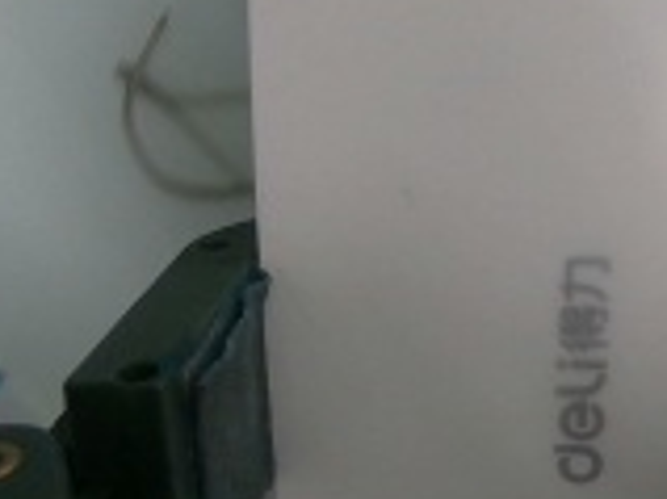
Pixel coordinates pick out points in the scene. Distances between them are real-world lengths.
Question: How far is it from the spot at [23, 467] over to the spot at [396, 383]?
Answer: The straight-line distance between the spot at [23, 467] and the spot at [396, 383] is 1.4 inches.

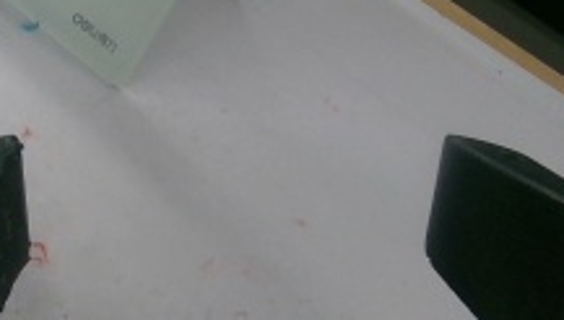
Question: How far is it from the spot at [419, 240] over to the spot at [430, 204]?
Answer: The straight-line distance between the spot at [419, 240] and the spot at [430, 204] is 1.0 inches.

